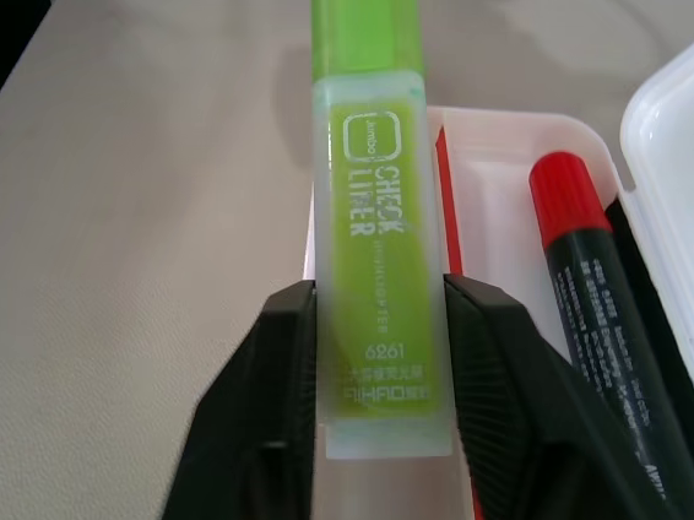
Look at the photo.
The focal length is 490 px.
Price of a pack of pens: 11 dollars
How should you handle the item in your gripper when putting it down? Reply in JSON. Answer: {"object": "highlighter", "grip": "gentle but firm on the sides of the body", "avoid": "pulling on the cap or squeezing hard", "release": "open the fingers only once it is supported"}
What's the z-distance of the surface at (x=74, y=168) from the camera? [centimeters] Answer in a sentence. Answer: The surface at (x=74, y=168) sits about 16.0 centimeters away.
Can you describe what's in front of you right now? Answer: I'm holding a green highlighter labelled "CHECK LIFER" between two black gripper fingers. Behind it is an open, pale plastic container with a red-capped black marker in it, all on a light beige surface.
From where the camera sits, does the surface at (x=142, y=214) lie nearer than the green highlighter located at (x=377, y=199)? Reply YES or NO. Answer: NO
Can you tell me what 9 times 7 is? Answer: 9 times 7 is 63.
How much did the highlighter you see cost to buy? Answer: I can't tell what it cost from the image.
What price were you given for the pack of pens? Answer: 11 dollars
